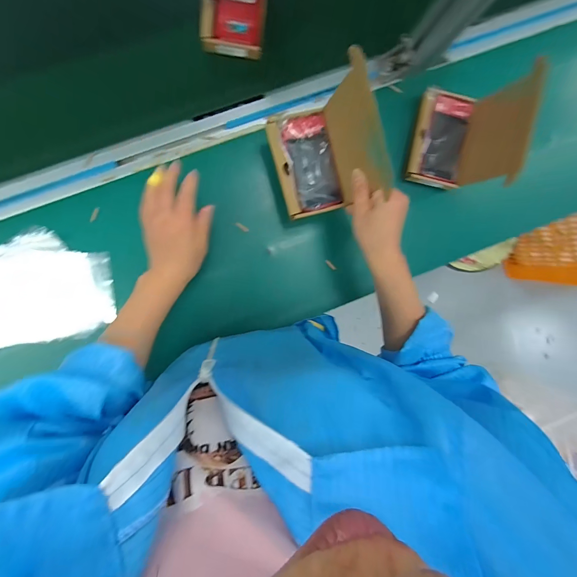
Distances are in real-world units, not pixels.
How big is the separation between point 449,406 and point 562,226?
55.07 inches

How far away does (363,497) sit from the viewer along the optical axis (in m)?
0.168

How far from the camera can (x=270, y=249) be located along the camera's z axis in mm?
494

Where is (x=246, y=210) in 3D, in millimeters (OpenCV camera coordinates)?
(-64, -121, 484)

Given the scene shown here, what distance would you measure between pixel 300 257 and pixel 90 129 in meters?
0.479

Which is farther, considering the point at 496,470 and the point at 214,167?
the point at 214,167

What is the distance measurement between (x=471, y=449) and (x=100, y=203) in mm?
521

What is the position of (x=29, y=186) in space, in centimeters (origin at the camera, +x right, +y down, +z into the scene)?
(-37.1, -14.6, 44.7)

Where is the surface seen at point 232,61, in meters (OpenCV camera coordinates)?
(-0.096, -0.386, 0.532)

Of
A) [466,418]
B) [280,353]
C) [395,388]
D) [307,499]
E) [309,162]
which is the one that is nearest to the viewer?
[307,499]

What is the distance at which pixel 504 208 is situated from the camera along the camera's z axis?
53.9cm

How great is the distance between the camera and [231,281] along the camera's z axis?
48.6 centimetres

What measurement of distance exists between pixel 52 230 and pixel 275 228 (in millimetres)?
326

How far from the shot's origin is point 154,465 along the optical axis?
167 millimetres

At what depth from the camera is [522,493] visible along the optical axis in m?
0.168

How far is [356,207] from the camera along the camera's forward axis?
0.373 meters

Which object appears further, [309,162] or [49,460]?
[309,162]

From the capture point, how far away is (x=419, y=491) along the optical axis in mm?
164

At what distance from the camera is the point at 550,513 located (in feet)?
0.527

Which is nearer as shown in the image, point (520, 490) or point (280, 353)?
point (520, 490)

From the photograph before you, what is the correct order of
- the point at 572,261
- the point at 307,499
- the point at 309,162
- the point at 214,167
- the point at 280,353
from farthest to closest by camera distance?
the point at 572,261 → the point at 214,167 → the point at 309,162 → the point at 280,353 → the point at 307,499

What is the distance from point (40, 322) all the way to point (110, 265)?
8.50 inches

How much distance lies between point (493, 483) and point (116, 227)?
1.676 feet
